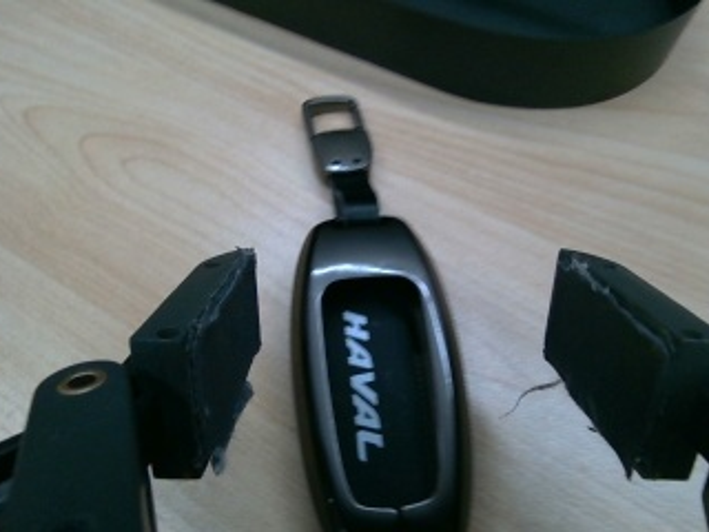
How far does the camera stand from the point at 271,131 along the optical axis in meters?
0.180

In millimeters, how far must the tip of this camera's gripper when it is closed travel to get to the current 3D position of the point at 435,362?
19

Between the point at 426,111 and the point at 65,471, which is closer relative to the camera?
the point at 65,471

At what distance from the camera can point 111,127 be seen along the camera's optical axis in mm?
181

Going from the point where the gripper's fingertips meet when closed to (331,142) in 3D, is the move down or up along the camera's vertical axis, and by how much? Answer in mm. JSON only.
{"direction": "up", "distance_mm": 48}

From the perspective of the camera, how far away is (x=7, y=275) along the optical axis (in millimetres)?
147

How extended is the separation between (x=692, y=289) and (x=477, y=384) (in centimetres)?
7.6

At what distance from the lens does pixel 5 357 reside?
133 mm

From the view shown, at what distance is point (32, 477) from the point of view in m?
0.050

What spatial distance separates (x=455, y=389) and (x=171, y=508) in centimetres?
7.3

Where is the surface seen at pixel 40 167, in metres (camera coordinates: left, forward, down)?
(0.110, 0.171, -0.035)

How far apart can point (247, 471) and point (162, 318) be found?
0.062 metres

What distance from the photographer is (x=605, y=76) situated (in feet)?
0.577

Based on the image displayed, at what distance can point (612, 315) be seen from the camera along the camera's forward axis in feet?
0.250

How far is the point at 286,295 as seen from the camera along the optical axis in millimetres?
143

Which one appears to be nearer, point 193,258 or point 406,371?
point 406,371

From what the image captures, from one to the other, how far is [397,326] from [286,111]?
10.4 centimetres

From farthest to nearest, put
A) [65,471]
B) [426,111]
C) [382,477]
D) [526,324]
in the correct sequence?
[426,111]
[526,324]
[382,477]
[65,471]

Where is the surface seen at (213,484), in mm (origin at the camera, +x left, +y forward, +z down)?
(34, 117, 53)

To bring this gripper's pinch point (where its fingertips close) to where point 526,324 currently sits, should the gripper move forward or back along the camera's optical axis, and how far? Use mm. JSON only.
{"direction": "forward", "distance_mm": 26}

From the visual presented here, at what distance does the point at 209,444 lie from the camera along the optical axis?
0.072 m

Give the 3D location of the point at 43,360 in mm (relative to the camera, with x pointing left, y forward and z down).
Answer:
(85, 133, 26)

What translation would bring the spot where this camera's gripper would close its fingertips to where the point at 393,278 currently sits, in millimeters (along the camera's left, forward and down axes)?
(1, 13, -3)

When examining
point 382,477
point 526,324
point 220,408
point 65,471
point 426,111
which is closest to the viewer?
point 65,471

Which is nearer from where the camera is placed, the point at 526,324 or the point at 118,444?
the point at 118,444

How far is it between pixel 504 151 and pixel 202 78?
0.123 m

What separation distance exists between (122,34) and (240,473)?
0.195 m
